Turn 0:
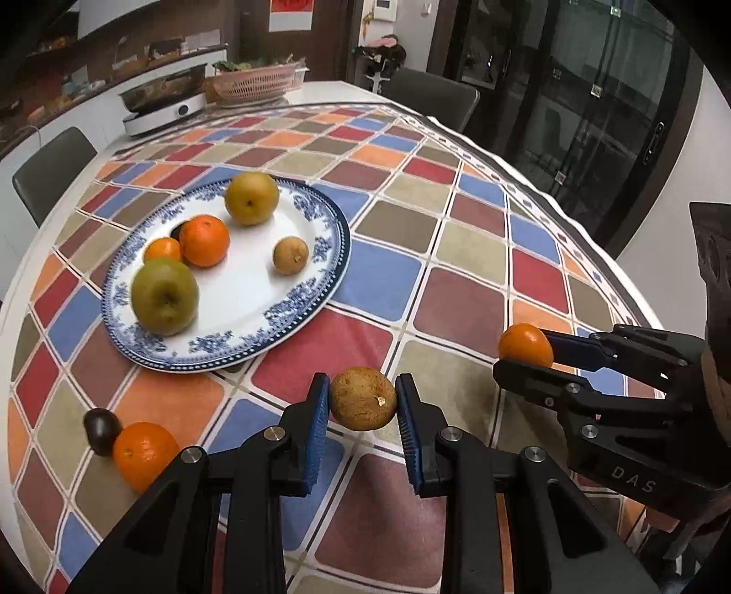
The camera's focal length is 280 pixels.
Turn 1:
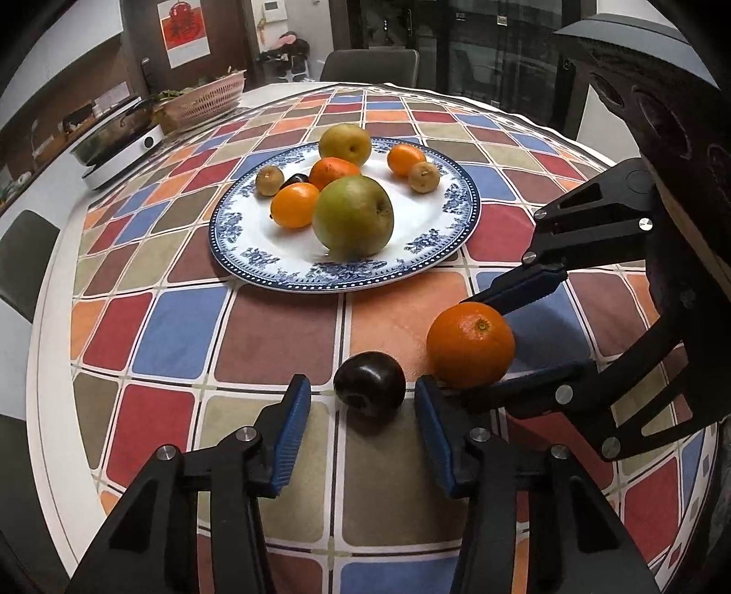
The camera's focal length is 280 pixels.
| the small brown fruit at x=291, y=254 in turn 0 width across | 25 millimeters |
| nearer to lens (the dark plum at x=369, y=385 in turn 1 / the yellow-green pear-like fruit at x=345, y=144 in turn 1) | the dark plum |
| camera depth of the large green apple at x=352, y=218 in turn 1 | 142 millimeters |
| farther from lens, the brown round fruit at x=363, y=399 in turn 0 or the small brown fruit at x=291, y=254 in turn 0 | the small brown fruit |
